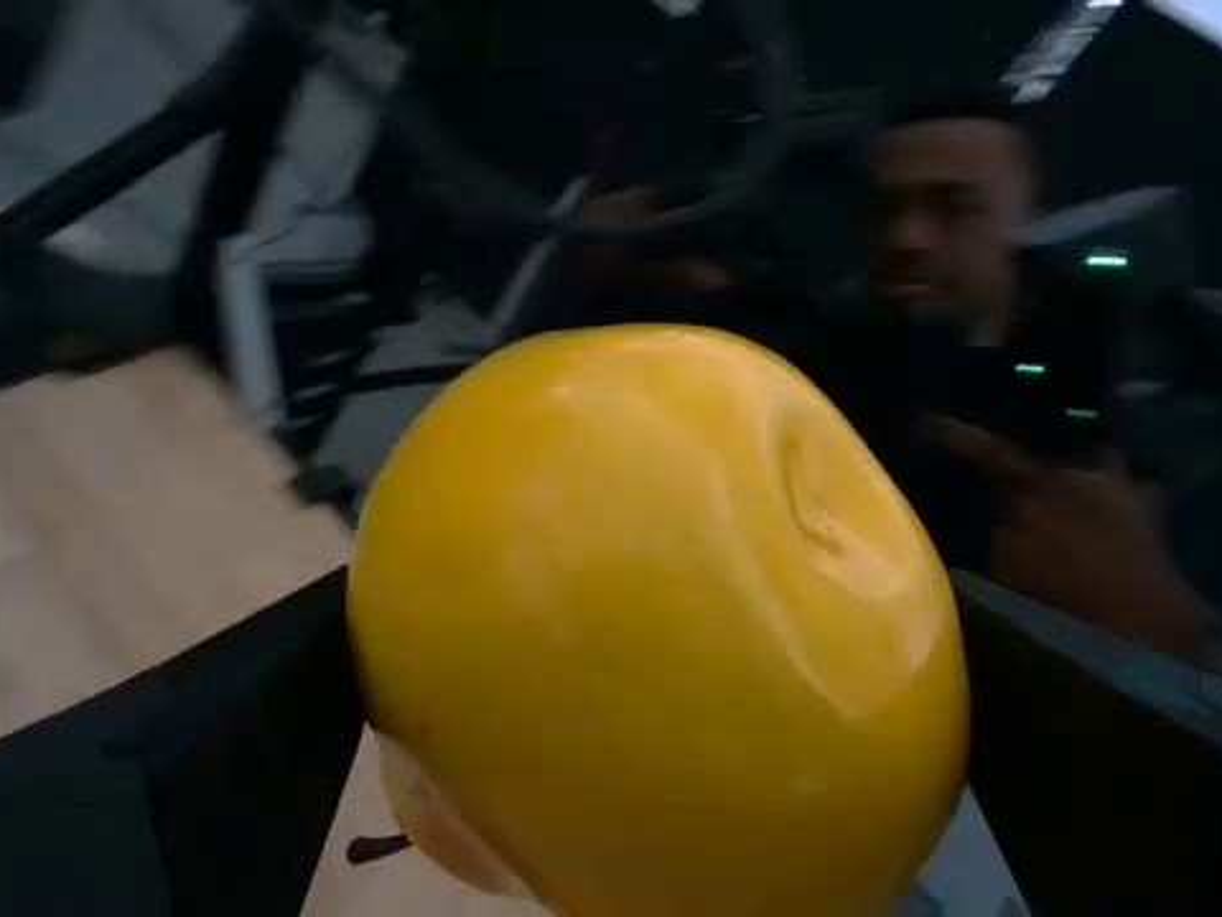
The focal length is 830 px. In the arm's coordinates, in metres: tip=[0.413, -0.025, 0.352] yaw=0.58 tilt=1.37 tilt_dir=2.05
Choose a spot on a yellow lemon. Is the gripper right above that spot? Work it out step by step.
Yellow lemon: pixel (660, 640)
Going straight down, the gripper lands at: (664, 610)
Error right in the picture ≈ -0.013 m
Error up in the picture ≈ -0.026 m
Picture right, in the arm's axes = (cos(yaw), sin(yaw)) = (cos(0.58), sin(0.58)) = (0.836, 0.548)
Picture up, in the arm's axes = (-sin(yaw), cos(yaw)) = (-0.548, 0.836)
Move = error right · picture right + error up · picture up = -0.013 · (0.836, 0.548) + (-0.026) · (-0.548, 0.836) = (0.003, -0.029) m
New position = tip + move = (0.413, -0.025) + (0.003, -0.029) = (0.416, -0.054) m
Length of the move = √(0.003² + (-0.029)²) = 0.029 m
Lined up (within 0.02 m)? 0.029 ≥ 0.02, so no
